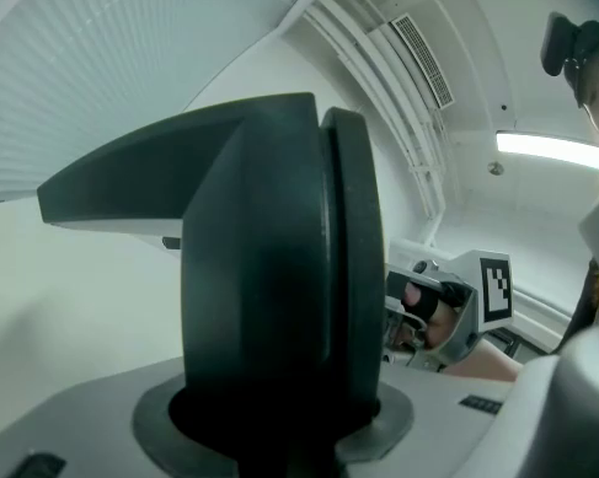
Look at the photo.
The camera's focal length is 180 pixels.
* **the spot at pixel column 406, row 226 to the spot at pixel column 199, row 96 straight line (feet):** 10.0
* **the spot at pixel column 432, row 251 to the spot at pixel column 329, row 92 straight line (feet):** 7.1
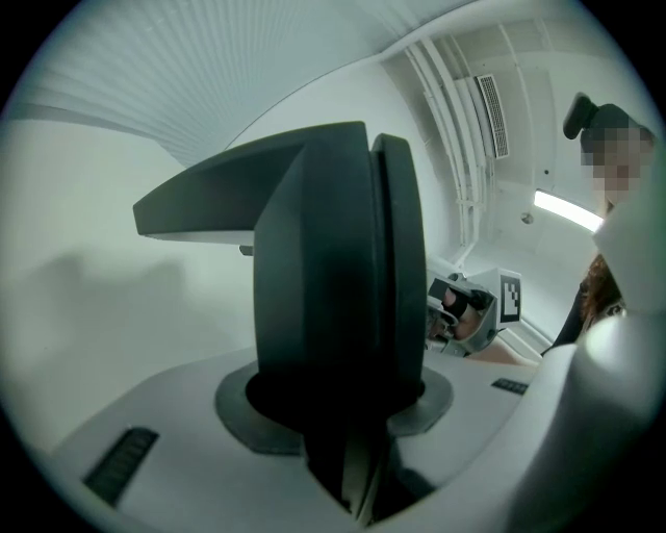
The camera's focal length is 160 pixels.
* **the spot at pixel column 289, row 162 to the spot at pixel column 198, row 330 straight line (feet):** 2.4
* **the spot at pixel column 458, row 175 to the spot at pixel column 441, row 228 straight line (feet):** 3.2
